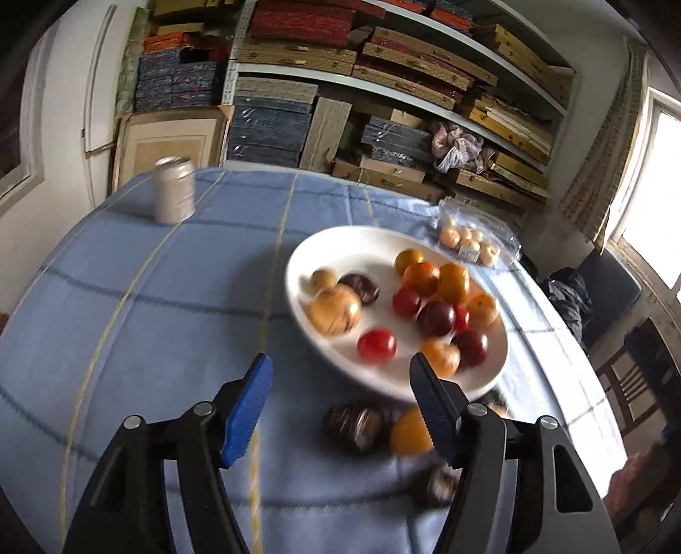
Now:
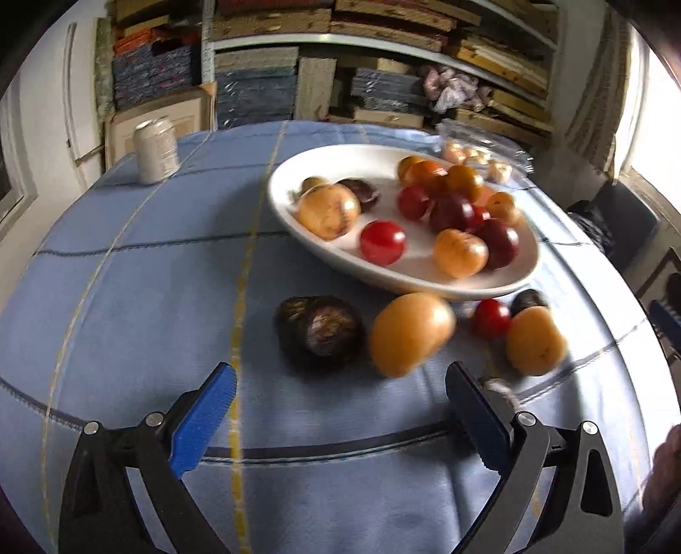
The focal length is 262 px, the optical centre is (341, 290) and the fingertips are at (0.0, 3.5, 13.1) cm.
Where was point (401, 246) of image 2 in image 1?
[391, 353]
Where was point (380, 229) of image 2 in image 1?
[376, 338]
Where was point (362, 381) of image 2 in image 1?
[351, 452]
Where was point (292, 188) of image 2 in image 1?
[303, 273]
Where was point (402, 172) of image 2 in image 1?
[401, 266]
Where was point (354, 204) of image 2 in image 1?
[357, 307]
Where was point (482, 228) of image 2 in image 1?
[460, 335]
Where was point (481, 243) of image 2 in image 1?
[457, 353]
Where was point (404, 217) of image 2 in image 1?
[397, 316]
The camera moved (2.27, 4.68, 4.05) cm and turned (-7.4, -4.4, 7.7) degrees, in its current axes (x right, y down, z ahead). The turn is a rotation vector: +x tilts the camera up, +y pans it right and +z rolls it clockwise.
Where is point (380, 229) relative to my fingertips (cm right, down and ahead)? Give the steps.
In image 1: (376, 338)
Lens distortion: small
With the camera's turn undone = (376, 338) rotated by (7.4, 4.4, -7.7) degrees = (400, 298)
Disparity in y = 298 - 229 = 69 px
Pixels from centre = 298 - 290 = 8 px
Depth = (focal length · move down - pixels from centre · move ahead) / disparity = (262 · 4.68 - 8 · 4.05) / 69 = (1226.16 - 32.4) / 69 = 1193.76 / 69 = 17.3 cm
Right of the camera = (x - centre x) · depth / focal length = (380 - 341) · 17.3 / 262 = 2.6 cm
Down from the camera = (y - centre y) · depth / focal length = (229 - 290) · 17.3 / 262 = -4.0 cm
From the fingertips = (right, down, depth) - fingertips = (2.6, -4.0, 17.3) - (0.0, 3.5, 13.1) = (2.6, -7.5, 4.2) cm
Between the fingers? no
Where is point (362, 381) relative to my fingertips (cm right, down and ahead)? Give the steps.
In image 1: (351, 452)
Lens distortion: too large to triangulate
Estimated depth ≈ 13.5 cm
Right of the camera ≈ 1.1 cm
Down from the camera ≈ 4.9 cm
From the fingertips = (right, down, depth) - fingertips = (1.1, 4.9, 13.5) - (0.0, 3.5, 13.1) = (1.1, 1.4, 0.4) cm
Between the fingers? maybe
